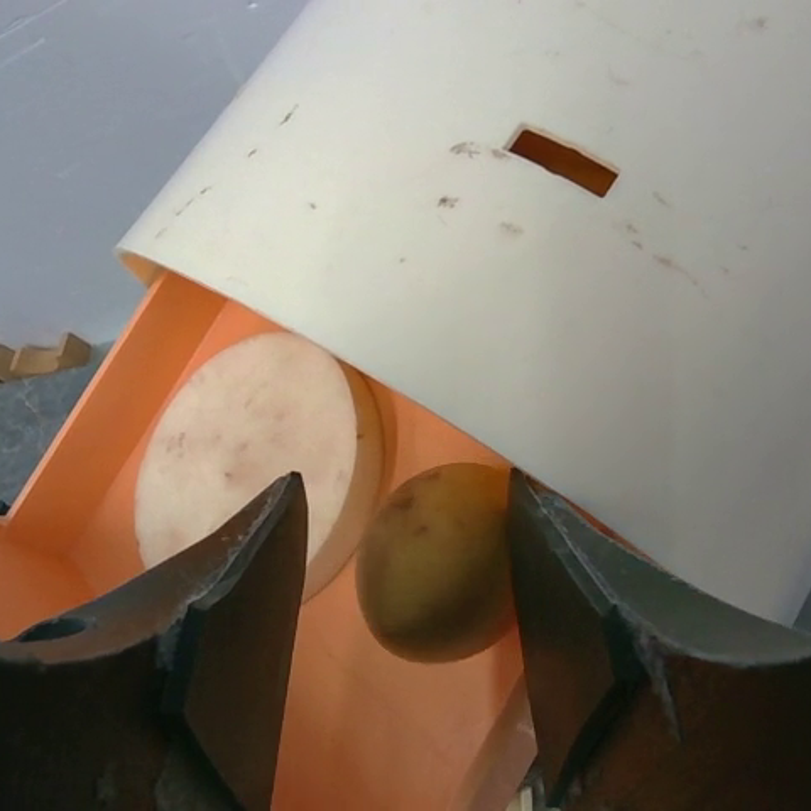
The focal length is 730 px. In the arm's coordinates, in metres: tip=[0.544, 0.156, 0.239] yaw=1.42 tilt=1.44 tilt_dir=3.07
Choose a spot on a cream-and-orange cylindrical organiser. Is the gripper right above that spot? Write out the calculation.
Cream-and-orange cylindrical organiser: at (619, 215)
Going straight down, the gripper lands at: (409, 492)
Gap right in the picture: about 0.052 m
Gap up in the picture: about 0.041 m
Picture right, in the arm's axes = (cos(yaw), sin(yaw)) = (cos(1.42), sin(1.42)) = (0.150, 0.989)
Picture up, in the arm's axes = (-sin(yaw), cos(yaw)) = (-0.989, 0.150)
Move = gap right * picture right + gap up * picture up = 0.052 * (0.150, 0.989) + 0.041 * (-0.989, 0.150) = (-0.033, 0.058) m
New position = tip + move = (0.544, 0.156) + (-0.033, 0.058) = (0.511, 0.214) m
Distance to move = sqrt((-0.033)^2 + 0.058^2) = 0.067 m
Lined up (within 0.02 m)? 0.067 >= 0.02, so no
